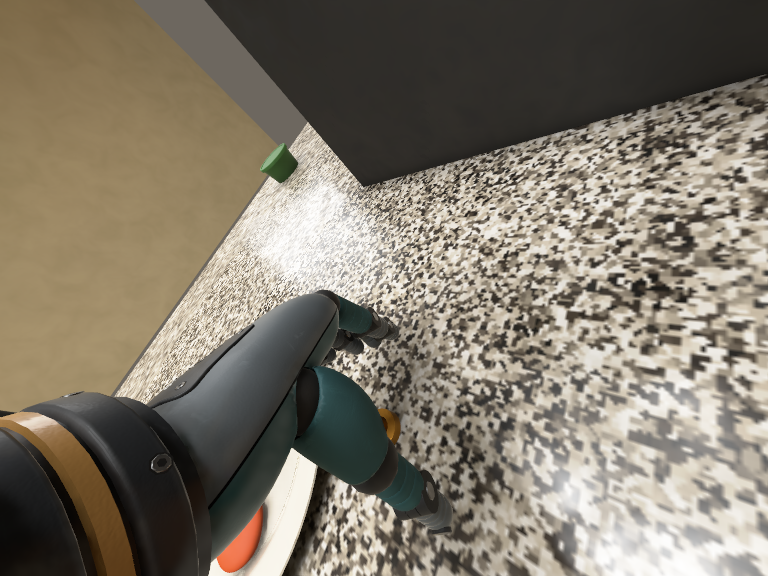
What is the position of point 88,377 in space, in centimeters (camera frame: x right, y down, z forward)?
(-440.4, 133.4, 409.0)

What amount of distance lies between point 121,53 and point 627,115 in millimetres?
6603

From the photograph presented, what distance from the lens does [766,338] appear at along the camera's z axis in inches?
5.04

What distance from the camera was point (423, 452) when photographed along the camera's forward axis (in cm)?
19.2

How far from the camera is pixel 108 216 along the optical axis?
4.13 metres

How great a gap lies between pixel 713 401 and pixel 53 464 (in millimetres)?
224

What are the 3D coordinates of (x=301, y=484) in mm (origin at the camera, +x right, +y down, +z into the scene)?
(-66, 156, 218)

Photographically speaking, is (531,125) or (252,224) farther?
(252,224)

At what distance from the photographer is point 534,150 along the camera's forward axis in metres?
0.28

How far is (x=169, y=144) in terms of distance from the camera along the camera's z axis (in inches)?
180.59

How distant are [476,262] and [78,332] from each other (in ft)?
19.38

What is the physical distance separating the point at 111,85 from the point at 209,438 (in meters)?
6.41

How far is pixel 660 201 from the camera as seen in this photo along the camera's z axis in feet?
0.60

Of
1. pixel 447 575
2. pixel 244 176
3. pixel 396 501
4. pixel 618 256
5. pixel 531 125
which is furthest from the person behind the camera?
pixel 244 176

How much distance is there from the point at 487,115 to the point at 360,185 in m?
0.25

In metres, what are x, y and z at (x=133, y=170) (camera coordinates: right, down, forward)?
(-3.919, -1.838, 4.293)

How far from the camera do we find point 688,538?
11.3cm

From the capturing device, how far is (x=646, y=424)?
5.37 inches

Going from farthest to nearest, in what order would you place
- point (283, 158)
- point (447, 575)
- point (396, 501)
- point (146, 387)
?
point (283, 158)
point (146, 387)
point (447, 575)
point (396, 501)

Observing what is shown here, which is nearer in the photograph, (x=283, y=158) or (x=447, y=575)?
(x=447, y=575)

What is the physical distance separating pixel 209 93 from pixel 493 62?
6.60m

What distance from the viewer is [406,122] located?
324 mm
